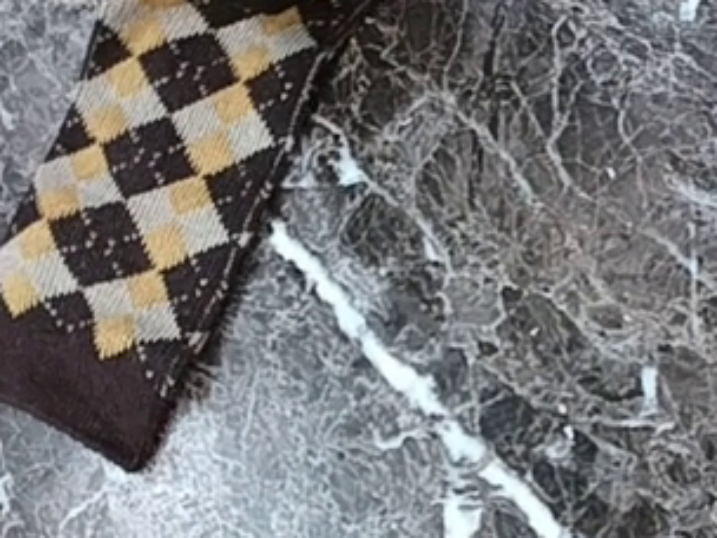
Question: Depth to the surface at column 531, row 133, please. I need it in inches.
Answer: 8.0

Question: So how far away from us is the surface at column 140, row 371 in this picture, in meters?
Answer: 0.206

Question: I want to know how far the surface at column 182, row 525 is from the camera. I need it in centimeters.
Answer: 19.6

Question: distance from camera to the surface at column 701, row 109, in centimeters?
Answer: 19.5

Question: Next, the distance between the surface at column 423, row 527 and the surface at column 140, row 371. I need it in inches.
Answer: 3.3

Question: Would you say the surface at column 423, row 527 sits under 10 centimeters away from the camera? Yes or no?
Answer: no

